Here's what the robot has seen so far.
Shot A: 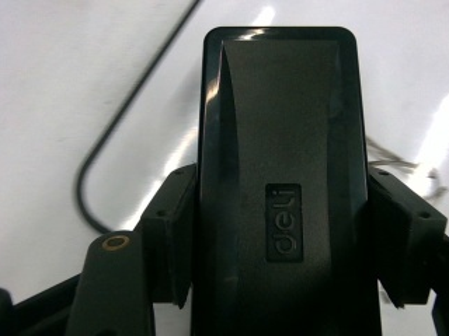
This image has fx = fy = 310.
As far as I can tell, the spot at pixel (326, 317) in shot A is 7 cm from the camera.
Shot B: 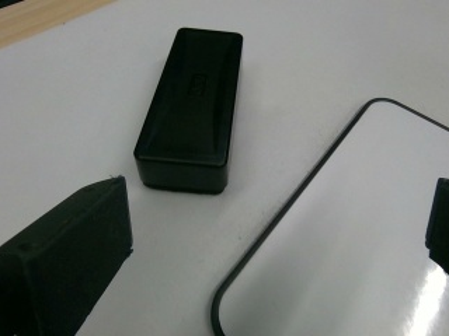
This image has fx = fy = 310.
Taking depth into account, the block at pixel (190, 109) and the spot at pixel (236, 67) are 5 cm apart.
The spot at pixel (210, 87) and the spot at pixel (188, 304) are 12 cm apart.
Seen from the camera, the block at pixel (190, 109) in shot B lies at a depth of 18 cm.
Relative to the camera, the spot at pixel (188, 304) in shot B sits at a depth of 15 cm.
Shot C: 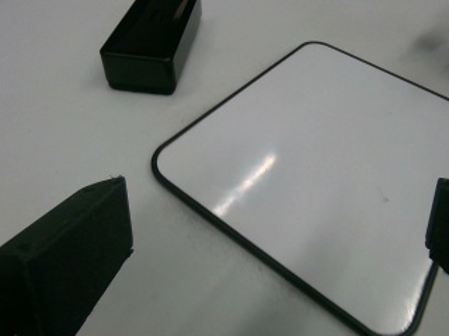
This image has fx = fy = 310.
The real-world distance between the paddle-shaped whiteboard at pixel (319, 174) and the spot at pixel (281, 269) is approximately 6 cm.
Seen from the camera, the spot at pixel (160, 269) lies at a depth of 15 cm.
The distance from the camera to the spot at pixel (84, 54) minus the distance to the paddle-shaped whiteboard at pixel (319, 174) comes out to 8 cm.
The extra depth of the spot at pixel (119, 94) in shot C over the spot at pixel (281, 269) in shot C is 8 cm.
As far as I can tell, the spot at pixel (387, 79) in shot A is 12 cm from the camera.
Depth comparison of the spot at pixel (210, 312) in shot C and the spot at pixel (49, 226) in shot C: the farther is the spot at pixel (210, 312) in shot C.
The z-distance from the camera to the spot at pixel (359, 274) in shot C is 14 cm.
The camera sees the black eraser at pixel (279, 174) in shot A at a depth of 8 cm.
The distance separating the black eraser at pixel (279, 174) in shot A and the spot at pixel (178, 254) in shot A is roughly 3 cm.
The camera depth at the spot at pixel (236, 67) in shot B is 20 cm.
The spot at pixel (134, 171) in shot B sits 19 cm from the camera.
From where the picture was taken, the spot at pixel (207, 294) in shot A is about 7 cm away.
